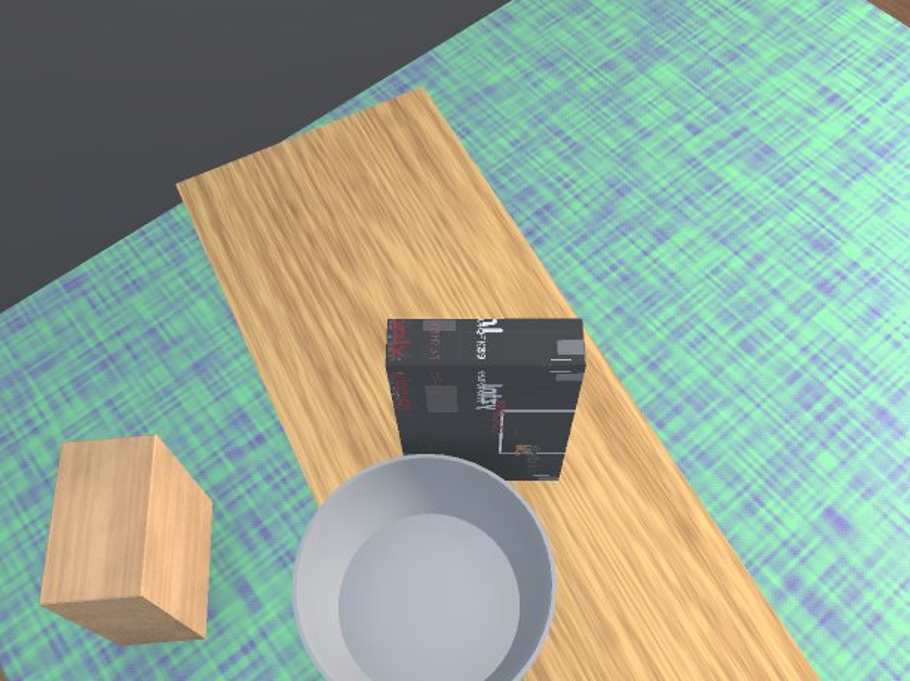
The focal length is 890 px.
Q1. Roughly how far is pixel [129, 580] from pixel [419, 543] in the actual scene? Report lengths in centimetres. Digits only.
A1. 19.1

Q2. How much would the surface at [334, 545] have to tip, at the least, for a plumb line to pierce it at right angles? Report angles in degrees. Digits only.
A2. 70

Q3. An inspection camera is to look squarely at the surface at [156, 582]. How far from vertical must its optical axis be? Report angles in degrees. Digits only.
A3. 90

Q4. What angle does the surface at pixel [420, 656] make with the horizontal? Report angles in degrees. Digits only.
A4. 0

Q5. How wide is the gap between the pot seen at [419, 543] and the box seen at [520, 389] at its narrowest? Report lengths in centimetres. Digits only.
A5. 0.6

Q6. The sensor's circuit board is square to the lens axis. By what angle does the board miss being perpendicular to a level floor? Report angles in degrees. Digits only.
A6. 62

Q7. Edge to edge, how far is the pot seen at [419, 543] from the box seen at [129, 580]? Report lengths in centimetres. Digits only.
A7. 6.8

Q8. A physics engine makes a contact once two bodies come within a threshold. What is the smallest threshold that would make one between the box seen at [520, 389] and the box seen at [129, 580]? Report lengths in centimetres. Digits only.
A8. 13.5

